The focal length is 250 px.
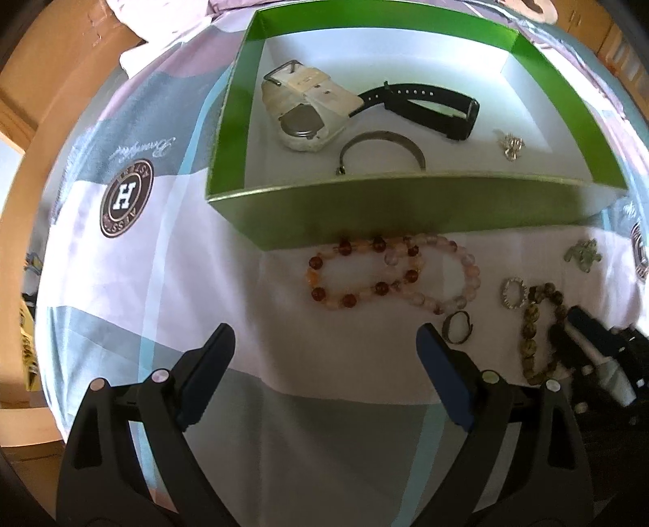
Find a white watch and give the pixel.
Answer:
(308, 109)

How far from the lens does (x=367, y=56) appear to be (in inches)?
7.33

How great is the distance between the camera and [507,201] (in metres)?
0.10

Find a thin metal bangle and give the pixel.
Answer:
(383, 147)

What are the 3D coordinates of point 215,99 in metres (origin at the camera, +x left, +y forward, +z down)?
(0.104, 0.187, -0.151)

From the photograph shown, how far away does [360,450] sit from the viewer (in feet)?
0.38

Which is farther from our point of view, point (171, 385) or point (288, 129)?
point (288, 129)

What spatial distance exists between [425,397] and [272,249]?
127 mm

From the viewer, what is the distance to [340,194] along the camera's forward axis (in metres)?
0.09

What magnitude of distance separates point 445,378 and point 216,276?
135 mm

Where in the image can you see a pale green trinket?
(584, 253)

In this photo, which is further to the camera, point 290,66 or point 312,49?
point 312,49

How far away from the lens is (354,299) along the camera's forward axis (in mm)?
136

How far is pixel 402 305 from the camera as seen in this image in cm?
13.4

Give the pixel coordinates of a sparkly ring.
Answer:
(514, 292)

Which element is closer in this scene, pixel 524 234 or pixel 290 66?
pixel 290 66

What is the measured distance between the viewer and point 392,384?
124 mm

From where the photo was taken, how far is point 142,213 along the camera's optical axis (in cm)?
16.6

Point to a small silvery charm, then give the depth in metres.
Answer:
(512, 145), 0.148 metres

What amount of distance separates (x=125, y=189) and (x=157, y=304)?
12.6 centimetres

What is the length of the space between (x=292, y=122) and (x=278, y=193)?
0.10 meters

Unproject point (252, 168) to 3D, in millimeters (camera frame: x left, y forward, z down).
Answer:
(41, 134, -52)

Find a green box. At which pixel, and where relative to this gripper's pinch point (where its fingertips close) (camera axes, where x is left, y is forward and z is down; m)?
(405,206), offset (-0.035, -0.030, -0.056)
